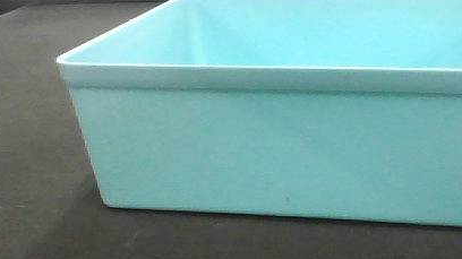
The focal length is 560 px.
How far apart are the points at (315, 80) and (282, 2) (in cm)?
24.2
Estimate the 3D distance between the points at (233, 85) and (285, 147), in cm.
4.8
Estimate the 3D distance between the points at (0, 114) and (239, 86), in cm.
34.2
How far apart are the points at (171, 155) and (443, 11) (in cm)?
29.5
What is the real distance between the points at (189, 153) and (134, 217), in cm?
6.1
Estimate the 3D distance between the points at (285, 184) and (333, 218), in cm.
3.6
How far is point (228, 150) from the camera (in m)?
0.333
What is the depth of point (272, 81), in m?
0.307
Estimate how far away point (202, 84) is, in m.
0.311
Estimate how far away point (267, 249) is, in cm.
32.6
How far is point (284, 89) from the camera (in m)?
0.309
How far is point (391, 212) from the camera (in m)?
0.333
